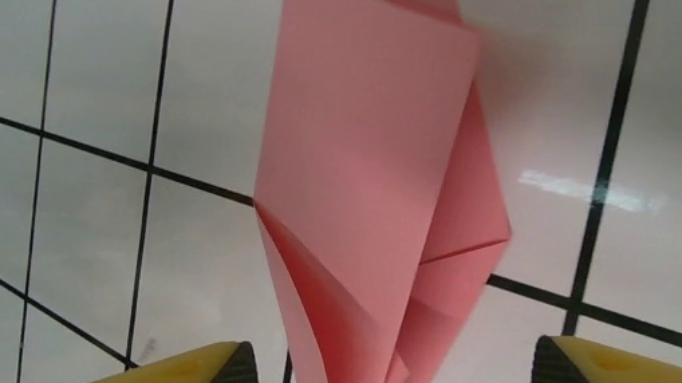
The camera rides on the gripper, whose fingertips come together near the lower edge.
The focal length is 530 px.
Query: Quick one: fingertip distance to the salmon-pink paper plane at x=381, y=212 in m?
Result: 0.076
